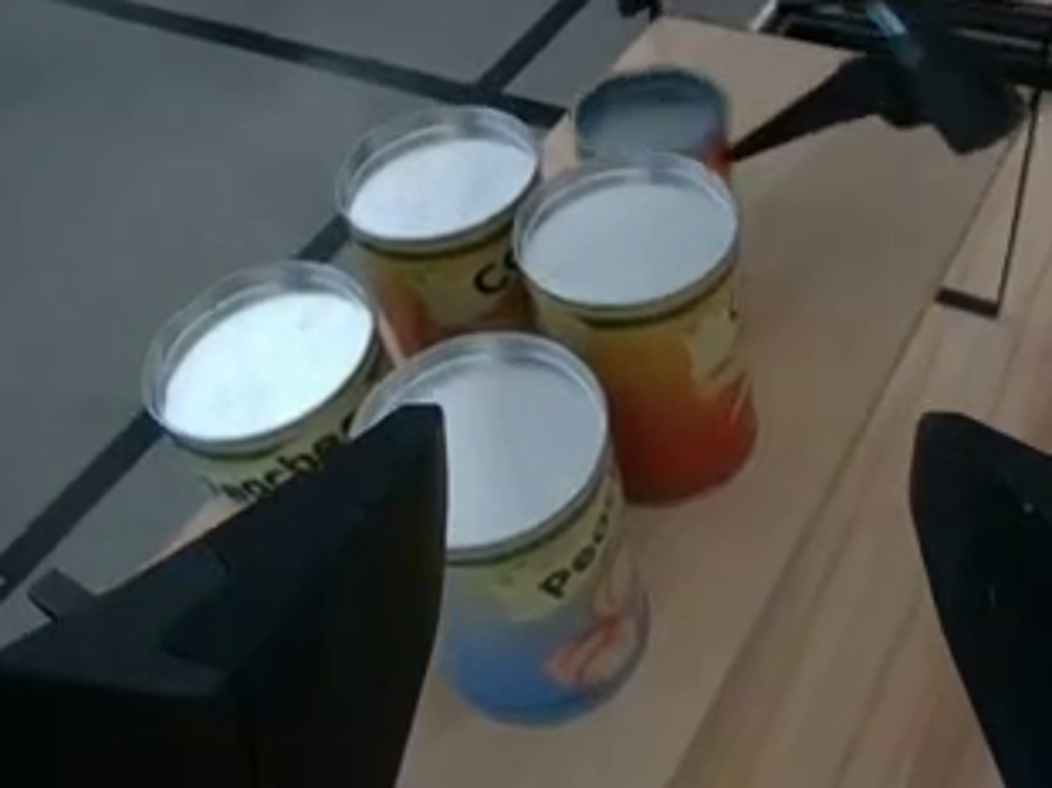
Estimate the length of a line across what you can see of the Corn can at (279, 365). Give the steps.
Real size ≈ 6.4 cm
Edges: (179, 444), (366, 299)
Apparent size = √((366 - 179)² + (444 - 299)²) = 237 px
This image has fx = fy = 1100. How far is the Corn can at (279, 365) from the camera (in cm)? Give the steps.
Distance = focal length · real size / apparent size = 1100 · 6.4 / 237 = 29.7 cm
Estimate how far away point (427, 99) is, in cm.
231.0
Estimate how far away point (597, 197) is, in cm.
34.0
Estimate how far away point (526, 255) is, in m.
0.325
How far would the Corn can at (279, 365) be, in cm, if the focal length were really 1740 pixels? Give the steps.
Distance = focal length · real size / apparent size = 1740 · 6.4 / 237 = 47.0 cm
